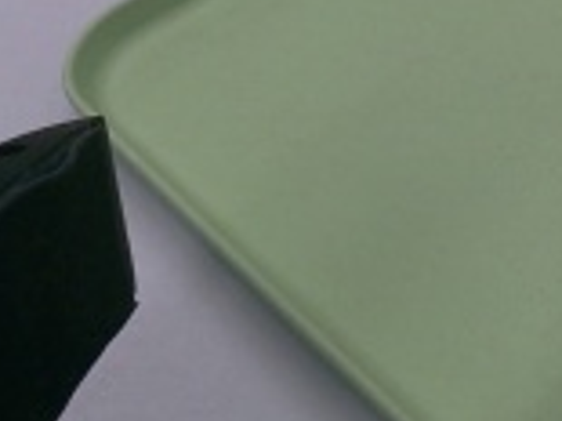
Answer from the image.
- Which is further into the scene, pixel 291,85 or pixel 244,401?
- Pixel 291,85.
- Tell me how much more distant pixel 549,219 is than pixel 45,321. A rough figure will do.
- ~11 cm.
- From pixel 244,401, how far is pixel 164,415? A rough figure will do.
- ~2 cm.
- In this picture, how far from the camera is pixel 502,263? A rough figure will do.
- ~19 cm.
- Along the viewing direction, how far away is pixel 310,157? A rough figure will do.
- ~22 cm.
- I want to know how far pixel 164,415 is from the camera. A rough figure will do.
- ~19 cm.
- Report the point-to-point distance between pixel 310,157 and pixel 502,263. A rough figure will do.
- ~6 cm.
